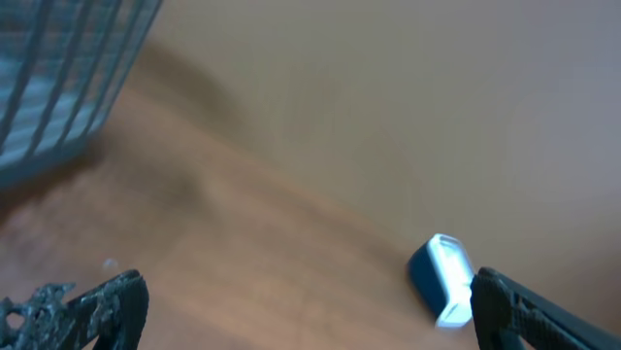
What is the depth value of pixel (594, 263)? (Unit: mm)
681 mm from the camera.
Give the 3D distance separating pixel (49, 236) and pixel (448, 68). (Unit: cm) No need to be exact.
approx 59 cm
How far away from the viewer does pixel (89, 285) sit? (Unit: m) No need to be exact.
It's 0.26 m away.
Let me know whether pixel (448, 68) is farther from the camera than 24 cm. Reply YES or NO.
YES
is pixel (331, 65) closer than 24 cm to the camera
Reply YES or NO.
NO
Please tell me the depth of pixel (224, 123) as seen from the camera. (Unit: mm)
Its depth is about 609 mm.
